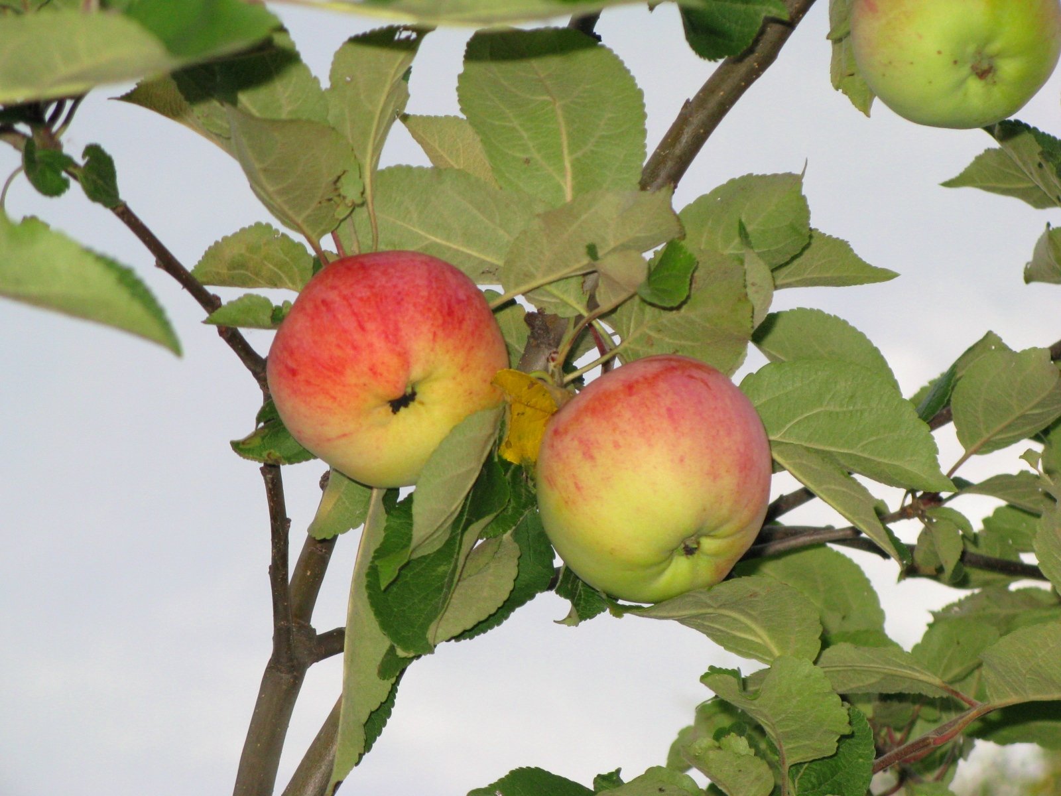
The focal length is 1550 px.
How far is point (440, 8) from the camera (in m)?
0.32
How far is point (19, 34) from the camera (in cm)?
31.1
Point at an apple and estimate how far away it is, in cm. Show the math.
Pixel: (655, 479)
Edges: (595, 585), (714, 369)
Size in pixels = √((714 − 595)² + (585 − 369)²) = 247 px
Real size ≈ 7.2 cm
Depth = focal length × real size / size in pixels = 1550 × 7.2 / 247 = 45.2 cm
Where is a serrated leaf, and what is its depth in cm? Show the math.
Pixel: (847, 419)
Edges: (753, 373), (951, 485)
Size in pixels = √((951 − 753)² + (485 − 373)²) = 227 px
Real size ≈ 7.0 cm
Depth = focal length × real size / size in pixels = 1550 × 7.0 / 227 = 47.8 cm
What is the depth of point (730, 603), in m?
0.48
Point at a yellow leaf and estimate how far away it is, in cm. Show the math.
Pixel: (526, 413)
Edges: (521, 463), (530, 376)
Size in pixels = √((530 − 521)² + (463 − 376)²) = 87 px
Real size ≈ 2.6 cm
Depth = focal length × real size / size in pixels = 1550 × 2.6 / 87 = 46.3 cm
